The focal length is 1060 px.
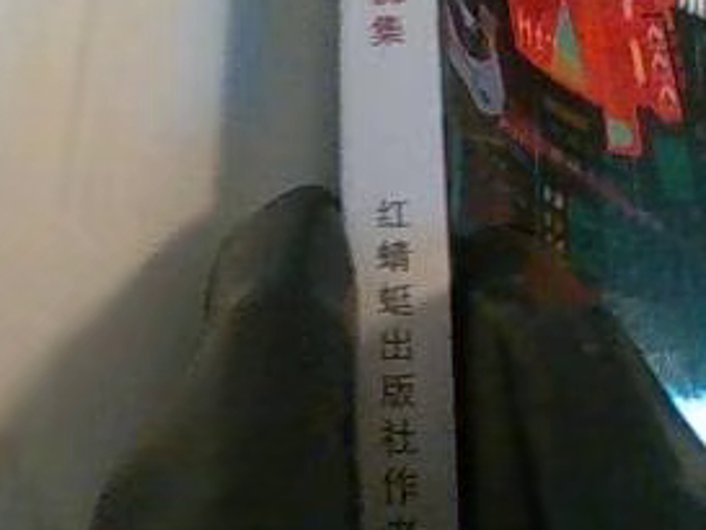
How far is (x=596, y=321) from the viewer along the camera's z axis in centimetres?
7.8

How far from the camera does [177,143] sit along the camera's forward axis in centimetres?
10.4

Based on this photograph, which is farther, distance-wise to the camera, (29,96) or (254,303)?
(29,96)

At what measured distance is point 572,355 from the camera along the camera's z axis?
0.07m

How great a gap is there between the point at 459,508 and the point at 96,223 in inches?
1.69

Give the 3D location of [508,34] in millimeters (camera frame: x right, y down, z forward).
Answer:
(16, -24, 111)

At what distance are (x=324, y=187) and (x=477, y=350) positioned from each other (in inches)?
1.40

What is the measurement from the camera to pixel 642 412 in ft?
0.23

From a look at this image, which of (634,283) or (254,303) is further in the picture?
(634,283)

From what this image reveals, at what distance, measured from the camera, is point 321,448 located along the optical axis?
66 mm

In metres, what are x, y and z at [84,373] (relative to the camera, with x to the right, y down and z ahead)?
(-0.024, 0.010, 0.095)

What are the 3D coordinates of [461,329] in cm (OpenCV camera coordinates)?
(0.8, 0.5, 8.4)

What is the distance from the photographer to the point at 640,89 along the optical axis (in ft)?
0.41

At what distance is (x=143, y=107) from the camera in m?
0.10

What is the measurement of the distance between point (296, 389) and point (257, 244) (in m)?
0.02

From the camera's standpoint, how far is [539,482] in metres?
0.07

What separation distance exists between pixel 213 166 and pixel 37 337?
24 mm

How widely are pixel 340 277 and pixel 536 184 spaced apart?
3.7cm

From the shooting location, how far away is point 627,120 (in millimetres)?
122
